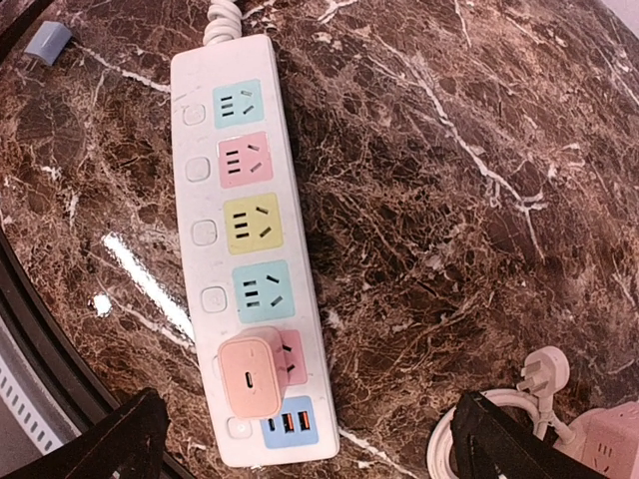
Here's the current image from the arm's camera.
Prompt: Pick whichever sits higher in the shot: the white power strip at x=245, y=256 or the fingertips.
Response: The white power strip at x=245, y=256.

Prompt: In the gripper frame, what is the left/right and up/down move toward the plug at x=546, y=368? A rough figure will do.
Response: Right 17 centimetres, then down 8 centimetres.

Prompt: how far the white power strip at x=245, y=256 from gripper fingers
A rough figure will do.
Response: About 12 centimetres.

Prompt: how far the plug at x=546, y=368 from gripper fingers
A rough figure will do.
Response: About 20 centimetres.

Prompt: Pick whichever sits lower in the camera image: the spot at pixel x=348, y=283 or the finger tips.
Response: The finger tips.

